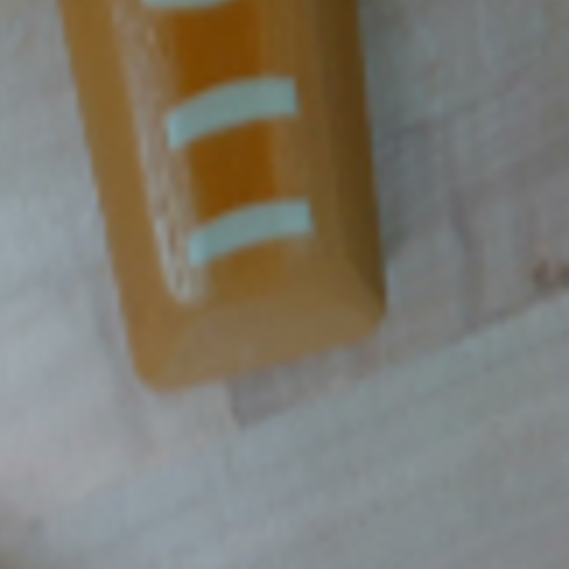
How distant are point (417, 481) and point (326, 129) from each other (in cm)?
7.1

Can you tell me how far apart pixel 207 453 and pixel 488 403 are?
6.2cm

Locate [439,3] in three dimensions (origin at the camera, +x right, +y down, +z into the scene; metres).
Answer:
(0.030, -0.041, 0.168)

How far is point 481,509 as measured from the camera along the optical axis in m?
0.198

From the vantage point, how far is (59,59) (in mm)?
166

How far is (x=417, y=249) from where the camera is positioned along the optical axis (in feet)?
0.590

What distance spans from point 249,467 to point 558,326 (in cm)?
7.1

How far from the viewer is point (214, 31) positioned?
0.144 m

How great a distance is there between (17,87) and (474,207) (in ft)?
0.300

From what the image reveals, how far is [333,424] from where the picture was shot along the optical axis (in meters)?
0.189

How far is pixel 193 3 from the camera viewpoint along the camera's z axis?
0.143 metres

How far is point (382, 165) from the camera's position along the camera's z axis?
0.175 meters

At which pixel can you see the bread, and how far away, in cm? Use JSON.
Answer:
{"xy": [221, 108], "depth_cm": 14.7}

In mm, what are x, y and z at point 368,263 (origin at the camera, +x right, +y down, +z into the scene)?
(16, -3, 164)

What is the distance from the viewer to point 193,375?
6.57 inches
